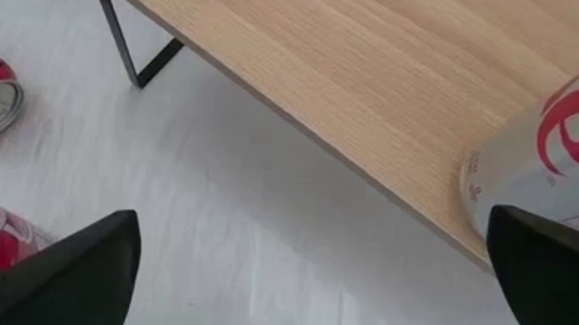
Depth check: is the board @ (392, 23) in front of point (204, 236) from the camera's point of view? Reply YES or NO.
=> YES
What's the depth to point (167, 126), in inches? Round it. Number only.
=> 15
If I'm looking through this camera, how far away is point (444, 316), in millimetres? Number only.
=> 373
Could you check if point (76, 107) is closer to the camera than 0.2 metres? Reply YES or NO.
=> NO
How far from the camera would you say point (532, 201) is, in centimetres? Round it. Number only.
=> 19
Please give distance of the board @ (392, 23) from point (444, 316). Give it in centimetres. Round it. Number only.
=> 23
